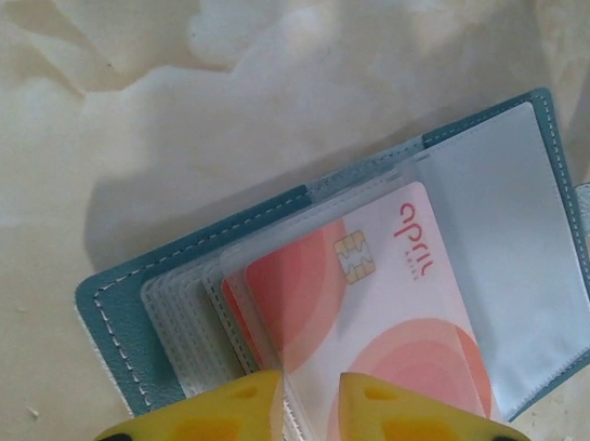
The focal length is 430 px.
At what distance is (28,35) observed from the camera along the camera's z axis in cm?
8.8

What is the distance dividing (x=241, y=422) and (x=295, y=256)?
0.039m

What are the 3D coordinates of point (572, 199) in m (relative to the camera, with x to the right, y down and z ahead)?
(0.104, -0.008, 0.155)

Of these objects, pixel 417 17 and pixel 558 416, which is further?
pixel 558 416

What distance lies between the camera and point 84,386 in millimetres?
89

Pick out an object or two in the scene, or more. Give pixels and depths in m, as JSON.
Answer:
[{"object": "card holder", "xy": [154, 305], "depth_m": 0.089}]

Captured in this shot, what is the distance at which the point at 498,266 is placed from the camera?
136mm

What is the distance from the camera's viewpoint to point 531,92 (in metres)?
0.151

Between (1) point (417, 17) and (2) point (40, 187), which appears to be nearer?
(2) point (40, 187)

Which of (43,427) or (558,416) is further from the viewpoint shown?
(558,416)

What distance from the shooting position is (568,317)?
5.82 inches

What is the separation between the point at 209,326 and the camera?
0.091m

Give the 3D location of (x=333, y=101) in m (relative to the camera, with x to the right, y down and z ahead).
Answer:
(0.011, -0.034, 0.121)

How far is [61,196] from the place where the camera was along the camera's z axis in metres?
0.089

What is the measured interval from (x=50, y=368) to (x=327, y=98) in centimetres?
9.3

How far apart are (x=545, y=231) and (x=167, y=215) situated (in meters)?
0.127

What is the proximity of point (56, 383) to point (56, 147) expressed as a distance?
0.159 ft

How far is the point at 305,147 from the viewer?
11.6cm
